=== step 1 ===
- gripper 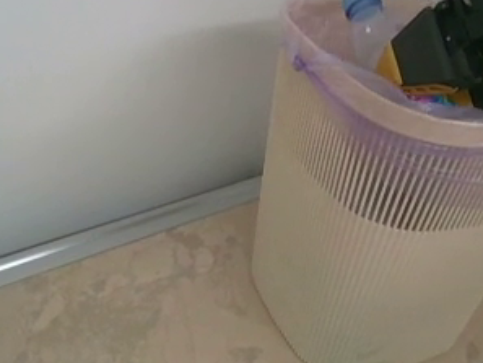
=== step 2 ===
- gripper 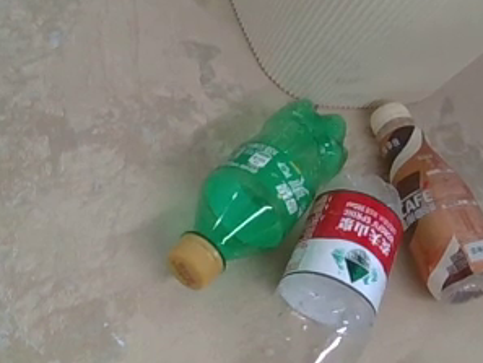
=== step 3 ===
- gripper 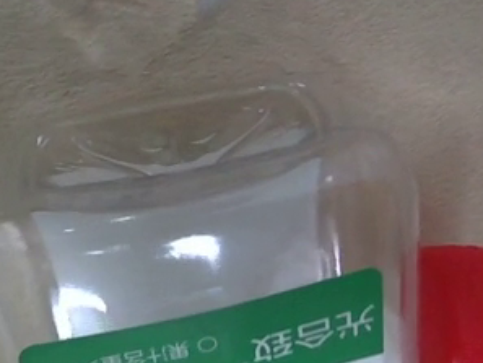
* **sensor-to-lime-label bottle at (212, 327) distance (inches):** 3.5
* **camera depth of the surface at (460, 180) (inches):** 5.4
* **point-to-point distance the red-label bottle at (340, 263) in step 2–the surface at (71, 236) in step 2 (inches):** 6.4
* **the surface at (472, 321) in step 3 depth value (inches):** 4.4
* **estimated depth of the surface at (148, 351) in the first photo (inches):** 23.8
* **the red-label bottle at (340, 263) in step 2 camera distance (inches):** 14.7
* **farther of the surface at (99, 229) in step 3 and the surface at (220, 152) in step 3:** surface at (220, 152) in step 3
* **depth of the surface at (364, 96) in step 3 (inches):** 4.9
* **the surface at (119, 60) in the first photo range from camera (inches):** 27.6
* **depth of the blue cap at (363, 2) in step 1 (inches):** 22.3
